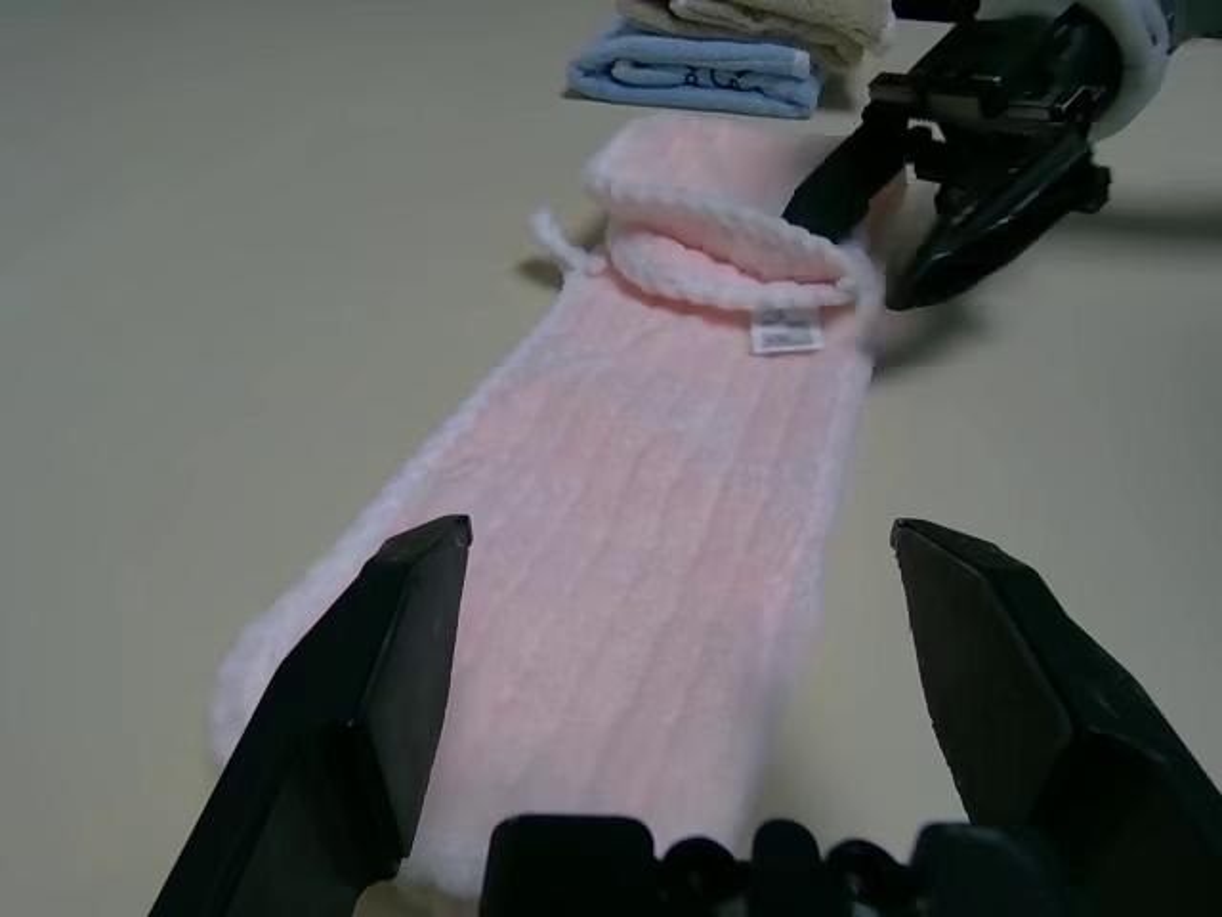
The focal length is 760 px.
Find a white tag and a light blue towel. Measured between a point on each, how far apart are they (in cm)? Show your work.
White tag: pixel (778, 329), depth: about 28.6 cm
Light blue towel: pixel (634, 65), depth: about 50.4 cm
Offset across the image: about 22.6 cm
Depth offset = 50.4 - 28.6 = 21.8 cm
Distance = sqrt(offset across the image^2 + depth offset^2) = sqrt(22.6^2 + 21.8^2) = 31.4 cm
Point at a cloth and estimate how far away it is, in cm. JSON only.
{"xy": [642, 469], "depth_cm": 22.7}
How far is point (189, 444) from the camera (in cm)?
25.5
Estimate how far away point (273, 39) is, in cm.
66.0
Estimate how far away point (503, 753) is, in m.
0.166
